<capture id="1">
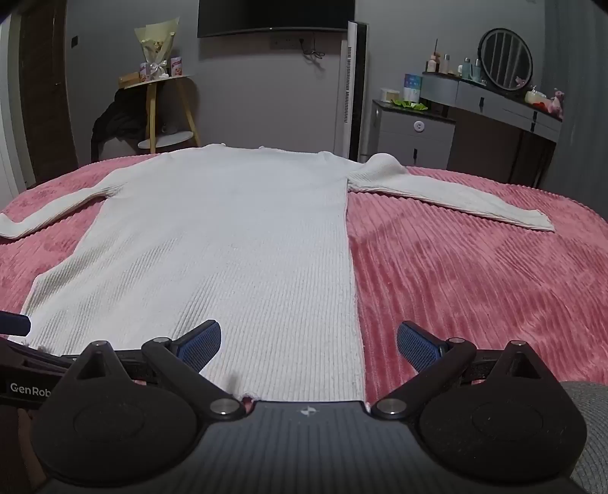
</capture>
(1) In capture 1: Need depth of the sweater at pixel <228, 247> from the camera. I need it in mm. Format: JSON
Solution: {"result_mm": 292}
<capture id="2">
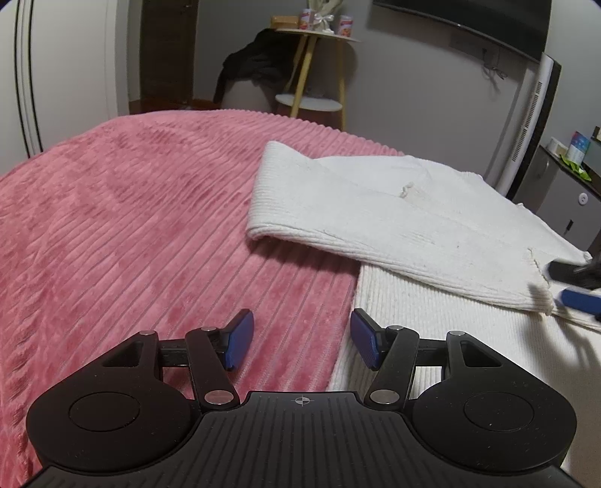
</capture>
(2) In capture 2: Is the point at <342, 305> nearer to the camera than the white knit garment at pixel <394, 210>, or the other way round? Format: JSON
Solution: {"result": "point at <342, 305>"}
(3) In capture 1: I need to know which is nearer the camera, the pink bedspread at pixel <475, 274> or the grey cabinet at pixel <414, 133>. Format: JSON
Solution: {"result": "pink bedspread"}
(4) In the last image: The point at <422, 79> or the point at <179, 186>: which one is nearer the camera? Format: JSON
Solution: {"result": "point at <179, 186>"}
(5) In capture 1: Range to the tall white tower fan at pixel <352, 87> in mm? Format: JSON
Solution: {"result_mm": 1284}
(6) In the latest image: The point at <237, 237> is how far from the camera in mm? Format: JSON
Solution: {"result_mm": 208}
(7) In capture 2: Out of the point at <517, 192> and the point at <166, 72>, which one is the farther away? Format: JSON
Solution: {"result": "point at <166, 72>"}
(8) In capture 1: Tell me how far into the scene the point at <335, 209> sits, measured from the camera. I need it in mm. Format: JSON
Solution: {"result_mm": 348}
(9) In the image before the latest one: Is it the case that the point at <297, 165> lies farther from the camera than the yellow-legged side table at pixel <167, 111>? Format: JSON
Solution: {"result": false}
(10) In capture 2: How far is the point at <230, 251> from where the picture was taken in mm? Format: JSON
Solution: {"result_mm": 198}
